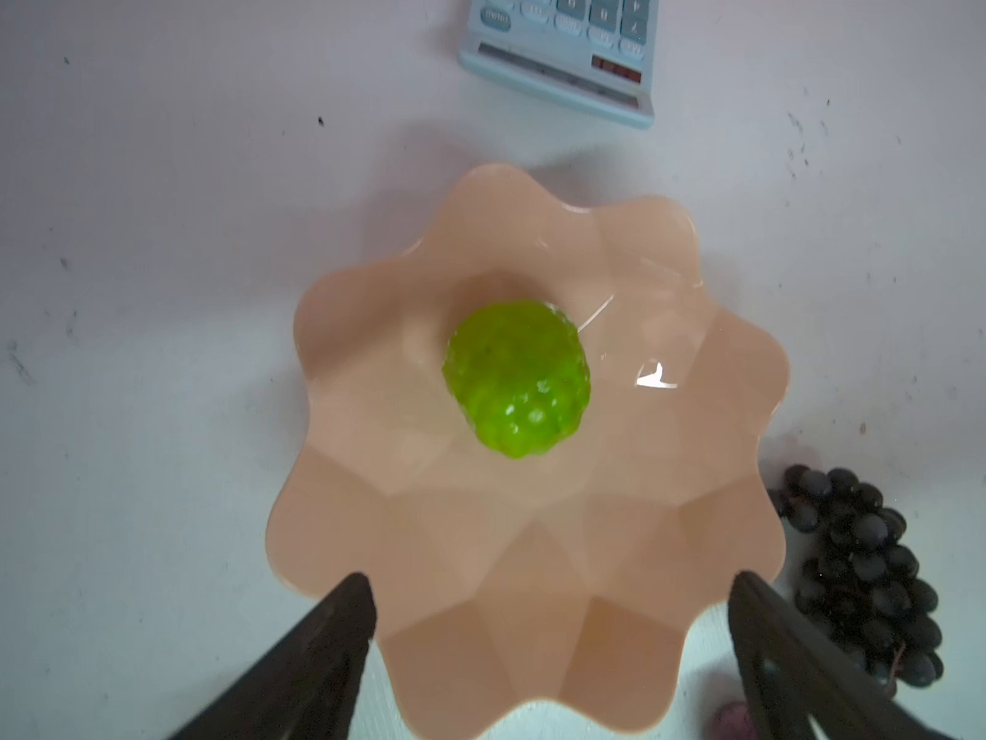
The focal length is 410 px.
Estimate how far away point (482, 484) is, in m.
0.242
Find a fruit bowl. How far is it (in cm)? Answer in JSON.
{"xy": [549, 566], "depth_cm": 23.7}
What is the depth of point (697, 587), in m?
0.225
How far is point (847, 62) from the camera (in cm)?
33.4
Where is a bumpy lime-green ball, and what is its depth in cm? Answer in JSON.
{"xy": [516, 368], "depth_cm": 18.5}
